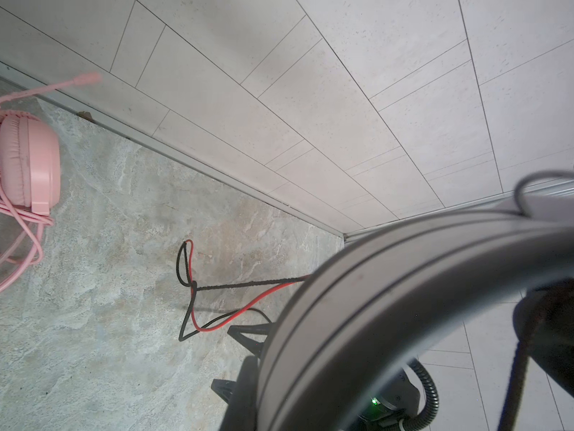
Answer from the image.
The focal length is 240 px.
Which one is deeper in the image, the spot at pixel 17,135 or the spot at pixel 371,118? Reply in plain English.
The more distant is the spot at pixel 371,118.
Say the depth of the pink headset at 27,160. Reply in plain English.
About 22.6 cm from the camera.
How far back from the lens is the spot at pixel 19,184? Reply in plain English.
Around 22.4 cm.
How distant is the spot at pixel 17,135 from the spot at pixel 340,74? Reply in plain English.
Approximately 41.8 cm.
